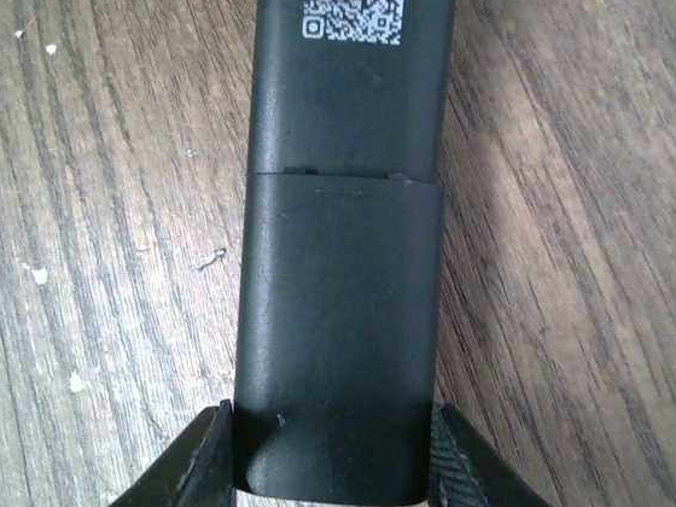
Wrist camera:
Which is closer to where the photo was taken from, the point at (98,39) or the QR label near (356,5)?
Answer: the QR label near (356,5)
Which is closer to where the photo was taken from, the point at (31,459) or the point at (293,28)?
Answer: the point at (293,28)
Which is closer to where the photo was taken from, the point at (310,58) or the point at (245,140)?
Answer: the point at (310,58)
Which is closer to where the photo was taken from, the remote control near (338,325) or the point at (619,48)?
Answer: the remote control near (338,325)
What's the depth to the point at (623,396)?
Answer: about 9.9 cm
